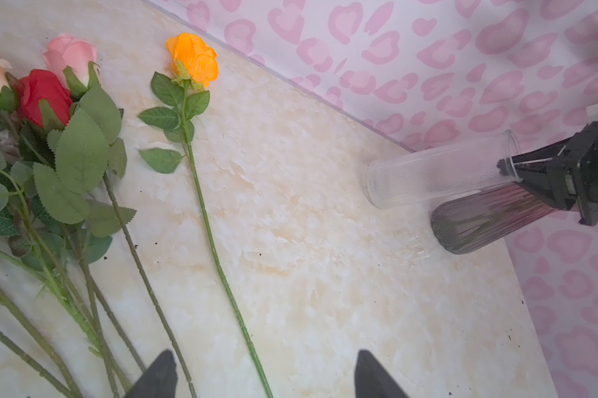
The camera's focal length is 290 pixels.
### Trading the positions of the orange rose seen at (x=192, y=55) and the pink rose seen at (x=69, y=51), which of them, the orange rose seen at (x=192, y=55) or the pink rose seen at (x=69, y=51), moves to the right?
A: the pink rose
B: the orange rose
A

### If the pink rose seen at (x=69, y=51) and the orange rose seen at (x=192, y=55) got mixed up and traded places, where would the pink rose seen at (x=69, y=51) sit relative to the orange rose seen at (x=192, y=55) afterward, left or right?
A: left
B: right
B

